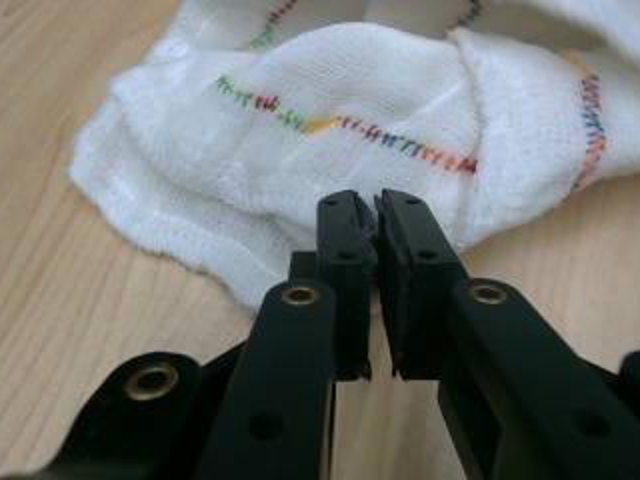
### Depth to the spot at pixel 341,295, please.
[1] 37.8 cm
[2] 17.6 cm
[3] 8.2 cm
[3] 8.2 cm

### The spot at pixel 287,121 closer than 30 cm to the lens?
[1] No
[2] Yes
[2] Yes

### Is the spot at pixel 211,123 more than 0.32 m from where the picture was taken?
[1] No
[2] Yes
[1] No

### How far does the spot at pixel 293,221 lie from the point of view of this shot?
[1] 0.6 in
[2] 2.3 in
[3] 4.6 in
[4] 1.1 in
[3] 4.6 in

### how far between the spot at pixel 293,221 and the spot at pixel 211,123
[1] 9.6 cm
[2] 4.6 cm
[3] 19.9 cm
[2] 4.6 cm

